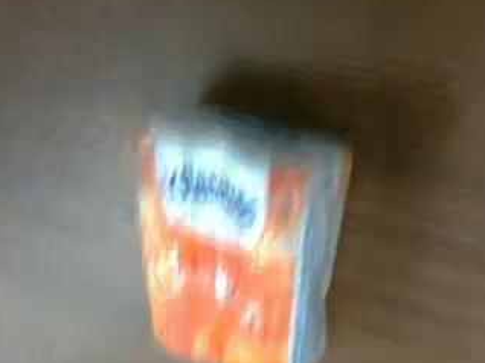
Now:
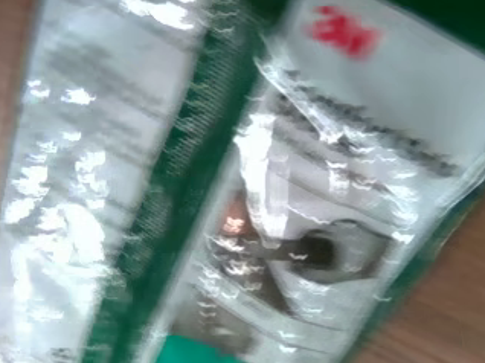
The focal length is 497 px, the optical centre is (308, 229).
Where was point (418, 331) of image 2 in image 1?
[86, 116]
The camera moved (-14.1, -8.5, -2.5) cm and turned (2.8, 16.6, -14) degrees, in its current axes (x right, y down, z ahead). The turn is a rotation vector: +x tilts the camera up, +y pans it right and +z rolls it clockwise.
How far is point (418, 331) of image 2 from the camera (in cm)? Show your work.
Match in image 1: (86, 116)
Lens distortion: small
Corrected for the turn = (86, 116) rotated by (-2.8, -16.6, 14) degrees = (-72, 44)
Disparity in x = -72 − 418 = -490 px
Pixels from centre = -72 − 308 = -380 px
Depth = (focal length × move right − pixels from centre × move ahead) / disparity = (497 × (-14.1) − (-380) × (-2.5)) / (-490) = (-7007.7 − 950) / (-490) = -7957.7 / (-490) = 16.2 cm
